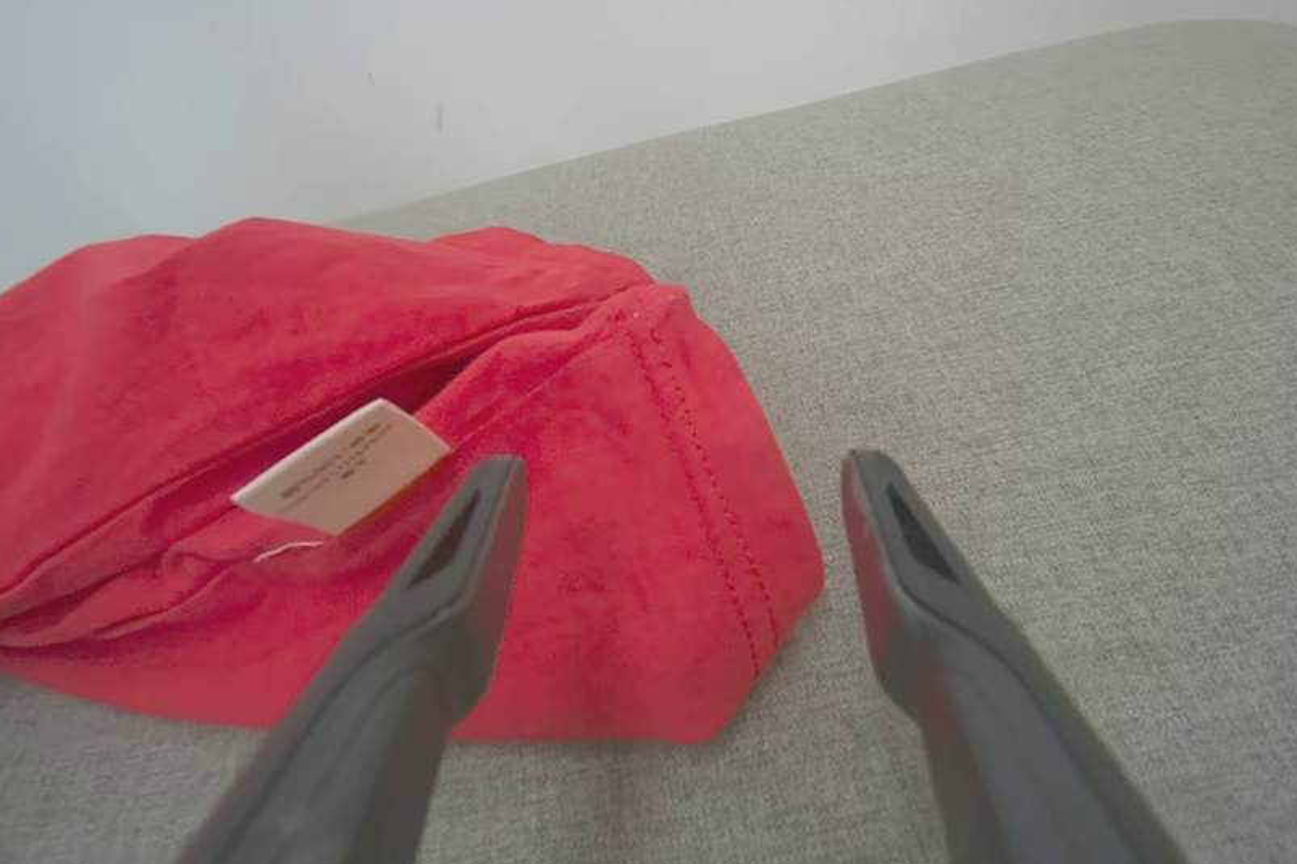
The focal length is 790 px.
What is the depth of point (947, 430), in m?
0.190
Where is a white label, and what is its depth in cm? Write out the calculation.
Position in the image: (339, 469)
Endpoints: (279, 520), (421, 422)
Size in the image = sqrt((421 - 279)^2 + (520 - 422)^2) = 173 px
Physical size ≈ 3.2 cm
Depth = focal length * physical size / size in the image = 790 * 3.2 / 173 = 14.6 cm
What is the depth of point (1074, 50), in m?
0.405
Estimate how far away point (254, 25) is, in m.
0.513
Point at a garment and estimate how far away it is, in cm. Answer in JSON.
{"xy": [81, 427], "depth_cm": 17.0}
